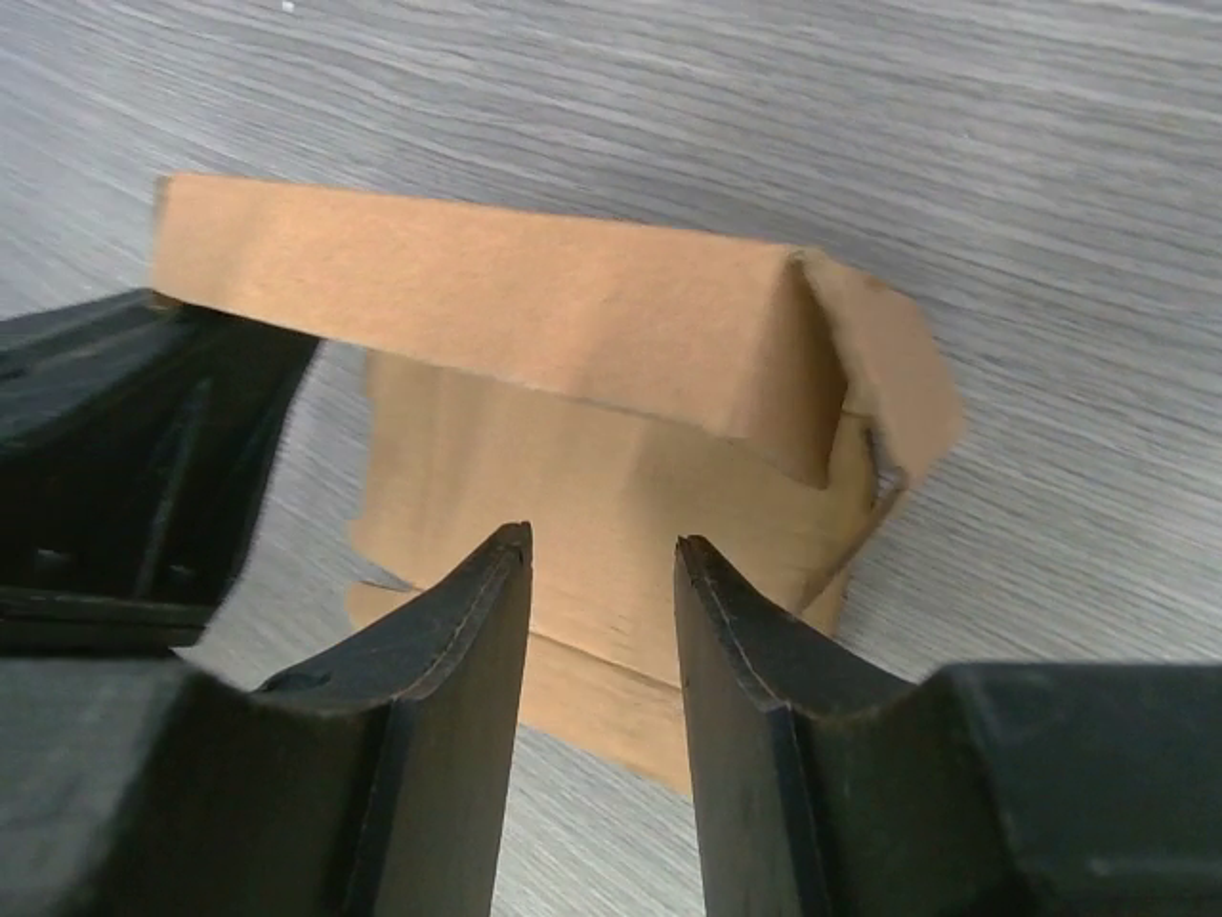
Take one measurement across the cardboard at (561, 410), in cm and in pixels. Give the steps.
True size: about 16.4 cm
Endpoints: (199, 175), (840, 591)
Size in pixels = sqrt((840 - 199)^2 + (591 - 175)^2) = 764 px
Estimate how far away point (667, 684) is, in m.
0.21
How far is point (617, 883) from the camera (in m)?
0.23
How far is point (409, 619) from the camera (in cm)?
9.7
